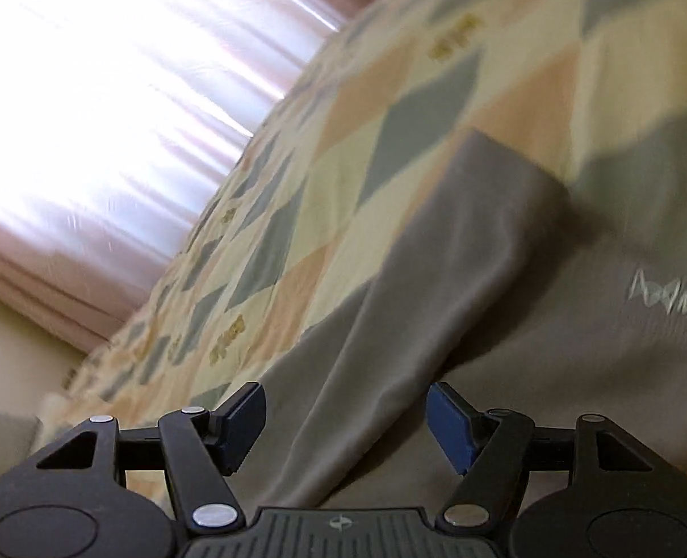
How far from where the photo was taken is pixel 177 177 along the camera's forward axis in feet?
6.076

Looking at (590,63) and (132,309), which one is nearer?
(590,63)

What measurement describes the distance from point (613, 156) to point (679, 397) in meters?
0.143

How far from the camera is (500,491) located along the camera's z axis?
6.1cm

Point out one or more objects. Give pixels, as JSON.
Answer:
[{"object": "grey garment", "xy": [544, 308]}]

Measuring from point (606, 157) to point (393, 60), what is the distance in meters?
0.381

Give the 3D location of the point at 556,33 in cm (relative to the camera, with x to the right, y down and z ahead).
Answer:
(17.2, -20.1, 27.2)

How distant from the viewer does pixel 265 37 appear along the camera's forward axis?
1658mm

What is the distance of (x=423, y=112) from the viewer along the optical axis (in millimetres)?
389

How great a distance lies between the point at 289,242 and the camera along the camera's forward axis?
51.1 cm

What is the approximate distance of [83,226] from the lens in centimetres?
182.6

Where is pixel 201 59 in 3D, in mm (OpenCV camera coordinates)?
(-624, -978, 1631)

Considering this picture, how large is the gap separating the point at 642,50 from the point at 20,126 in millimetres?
2264

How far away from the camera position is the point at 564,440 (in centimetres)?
7.9

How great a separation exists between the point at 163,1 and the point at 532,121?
74.25 inches

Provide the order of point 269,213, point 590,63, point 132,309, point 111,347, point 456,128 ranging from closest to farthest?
point 590,63, point 456,128, point 269,213, point 111,347, point 132,309

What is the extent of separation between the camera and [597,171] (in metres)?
0.193

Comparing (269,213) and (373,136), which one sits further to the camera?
(269,213)
